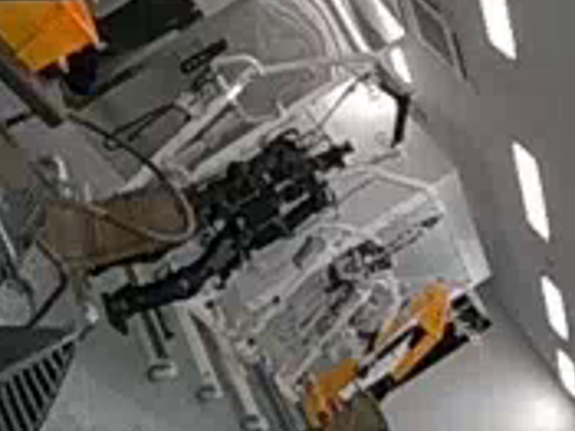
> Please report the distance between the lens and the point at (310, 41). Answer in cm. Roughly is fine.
Somewhere near 592 centimetres.
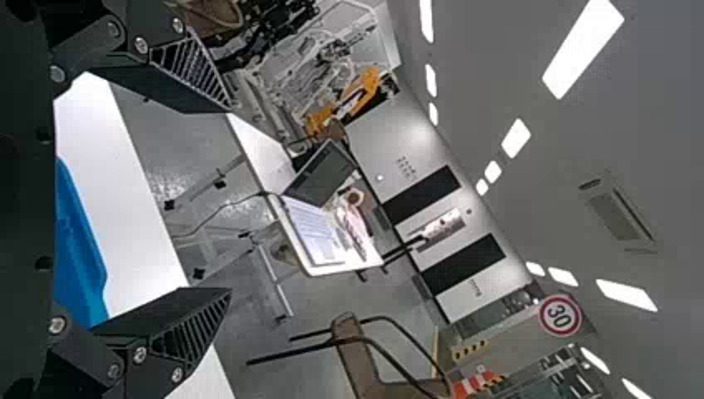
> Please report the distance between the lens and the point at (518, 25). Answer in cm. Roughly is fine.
Somewhere near 340 centimetres.
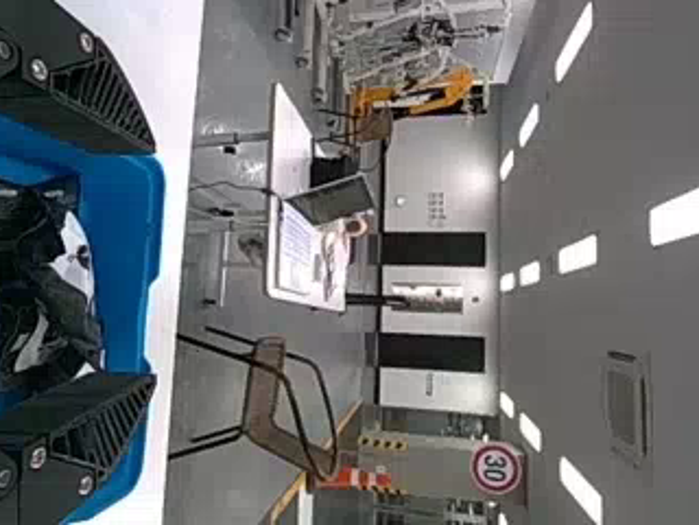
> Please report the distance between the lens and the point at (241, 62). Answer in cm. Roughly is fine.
Somewhere near 285 centimetres.
